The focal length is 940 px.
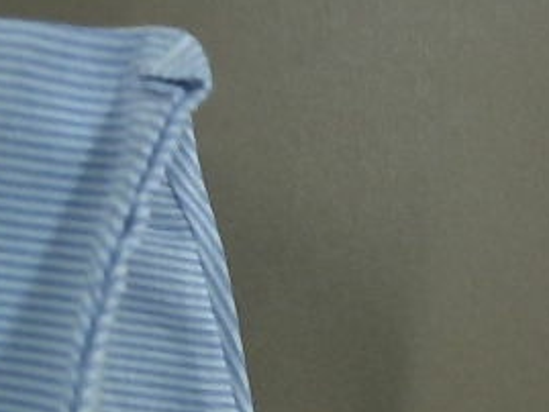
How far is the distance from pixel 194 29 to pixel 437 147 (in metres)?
0.064

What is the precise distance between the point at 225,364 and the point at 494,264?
0.072 meters

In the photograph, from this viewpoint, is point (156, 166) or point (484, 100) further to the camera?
point (484, 100)

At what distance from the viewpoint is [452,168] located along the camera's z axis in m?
0.230

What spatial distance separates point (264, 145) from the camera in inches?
8.60

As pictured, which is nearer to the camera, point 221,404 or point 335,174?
point 221,404

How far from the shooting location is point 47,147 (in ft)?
0.632

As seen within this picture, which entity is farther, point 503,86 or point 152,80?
point 503,86

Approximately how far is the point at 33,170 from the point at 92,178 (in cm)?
1.2

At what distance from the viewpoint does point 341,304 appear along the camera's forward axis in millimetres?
214

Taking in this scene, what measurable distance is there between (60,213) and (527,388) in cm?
11.6

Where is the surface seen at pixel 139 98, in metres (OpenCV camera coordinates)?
(-0.028, -0.022, 0.196)

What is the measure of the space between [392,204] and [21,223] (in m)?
0.086

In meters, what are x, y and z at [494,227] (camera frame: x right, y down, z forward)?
(0.053, 0.005, 0.229)

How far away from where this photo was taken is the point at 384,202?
223 mm

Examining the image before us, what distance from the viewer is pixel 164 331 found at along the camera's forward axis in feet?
0.639

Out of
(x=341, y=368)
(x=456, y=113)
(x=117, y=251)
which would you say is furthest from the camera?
(x=456, y=113)

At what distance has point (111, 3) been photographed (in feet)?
0.714

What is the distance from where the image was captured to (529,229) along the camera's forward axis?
232 millimetres

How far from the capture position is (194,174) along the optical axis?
0.206 meters

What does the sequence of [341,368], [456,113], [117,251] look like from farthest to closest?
[456,113]
[341,368]
[117,251]

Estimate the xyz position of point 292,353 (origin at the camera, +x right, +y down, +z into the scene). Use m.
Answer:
(0.004, 0.033, 0.208)
